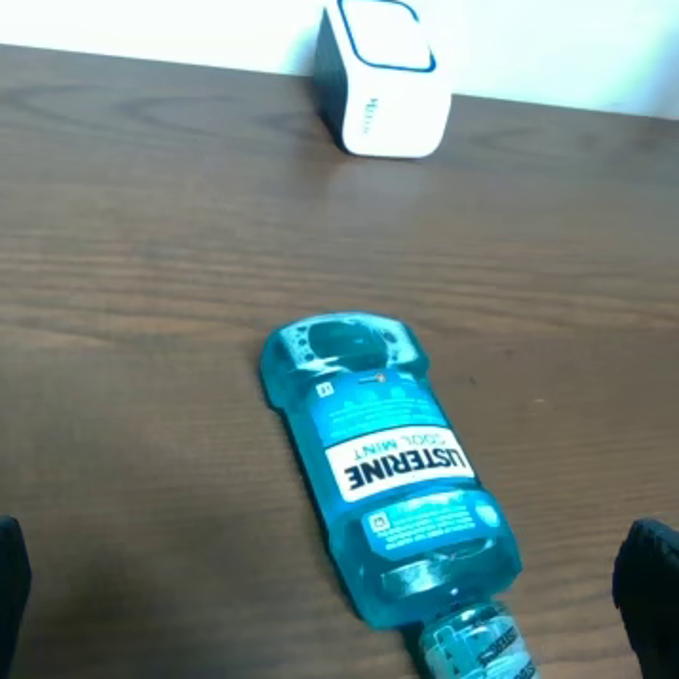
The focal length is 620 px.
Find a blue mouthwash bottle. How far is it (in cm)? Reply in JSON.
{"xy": [421, 539], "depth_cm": 21.2}
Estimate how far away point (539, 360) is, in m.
0.357
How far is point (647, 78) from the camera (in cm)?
68.9
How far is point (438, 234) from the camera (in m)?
0.432
